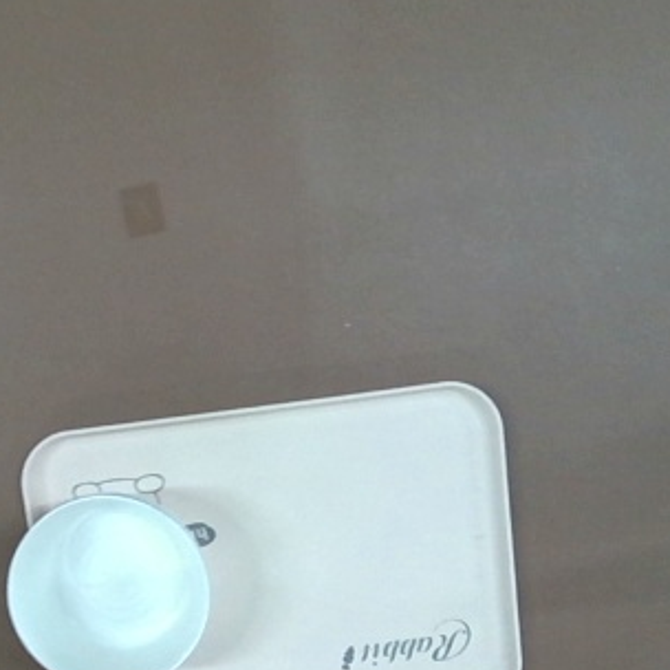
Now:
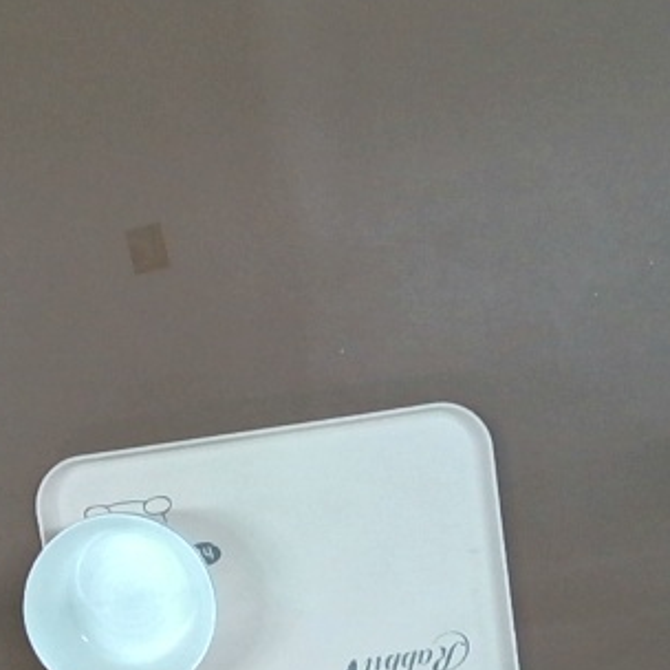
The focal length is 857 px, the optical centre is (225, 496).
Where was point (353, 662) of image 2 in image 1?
[351, 648]
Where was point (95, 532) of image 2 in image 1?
[84, 512]
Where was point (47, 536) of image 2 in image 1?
[33, 514]
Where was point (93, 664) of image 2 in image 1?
[81, 649]
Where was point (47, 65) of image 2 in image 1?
[36, 5]
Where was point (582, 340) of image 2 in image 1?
[601, 318]
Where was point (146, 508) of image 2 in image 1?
[138, 486]
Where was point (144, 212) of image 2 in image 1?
[139, 170]
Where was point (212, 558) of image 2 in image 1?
[206, 539]
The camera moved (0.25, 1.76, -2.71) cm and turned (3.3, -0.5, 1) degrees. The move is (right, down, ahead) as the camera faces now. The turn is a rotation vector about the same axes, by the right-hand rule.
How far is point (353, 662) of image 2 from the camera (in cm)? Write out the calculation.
Same point in image 1: (351, 648)
Lens distortion: small
Without the rotation = (351, 648) rotated by (-3.3, 0.5, -1) degrees = (363, 697)
Shift in y = 697 - 662 = 35 px
Pixels from centre = 697 - 496 = 201 px
Depth = (focal length · move down - pixels from centre · move ahead) / shift = (857 · 1.76 - 201 · (-2.71)) / 35 = (1508.32 - (-544.71)) / 35 = 2053.03 / 35 = 58.7 cm
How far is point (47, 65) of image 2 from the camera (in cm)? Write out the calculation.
Same point in image 1: (36, 5)
Lens distortion: small
Without the rotation = (36, 5) rotated by (-3.3, 0.5, -1) degrees = (42, 73)
Shift in y = 73 - 65 = 8 px, too small to triangulate
Estimated depth ≈ 55.1 cm
